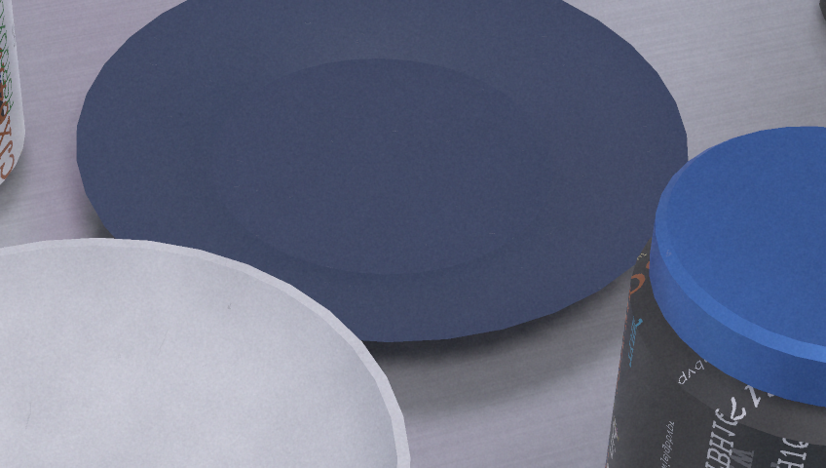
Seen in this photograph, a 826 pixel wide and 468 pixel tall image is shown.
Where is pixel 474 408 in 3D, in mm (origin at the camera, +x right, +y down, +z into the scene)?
(16, 46, 567)

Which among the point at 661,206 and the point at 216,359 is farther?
the point at 216,359

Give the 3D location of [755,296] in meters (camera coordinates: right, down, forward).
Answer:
(0.063, 0.012, 0.397)

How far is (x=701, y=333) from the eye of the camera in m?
0.400

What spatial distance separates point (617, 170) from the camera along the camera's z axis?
627 mm

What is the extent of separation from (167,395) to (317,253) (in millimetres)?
74

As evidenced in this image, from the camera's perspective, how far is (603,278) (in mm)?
585

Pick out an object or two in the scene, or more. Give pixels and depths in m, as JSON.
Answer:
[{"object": "plate", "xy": [389, 153], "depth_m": 0.641}]

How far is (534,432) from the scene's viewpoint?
0.561m

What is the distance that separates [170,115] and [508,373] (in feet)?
0.453

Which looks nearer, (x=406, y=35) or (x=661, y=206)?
(x=661, y=206)

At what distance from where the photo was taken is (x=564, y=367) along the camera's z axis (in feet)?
1.903

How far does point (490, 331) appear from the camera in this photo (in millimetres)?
568

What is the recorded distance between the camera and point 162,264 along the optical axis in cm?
55.0

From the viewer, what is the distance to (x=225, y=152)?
2.094 feet

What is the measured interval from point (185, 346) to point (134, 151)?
0.301 feet

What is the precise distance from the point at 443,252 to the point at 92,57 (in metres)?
0.145

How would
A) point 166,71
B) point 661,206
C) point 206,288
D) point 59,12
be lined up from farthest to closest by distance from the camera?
point 59,12 → point 166,71 → point 206,288 → point 661,206
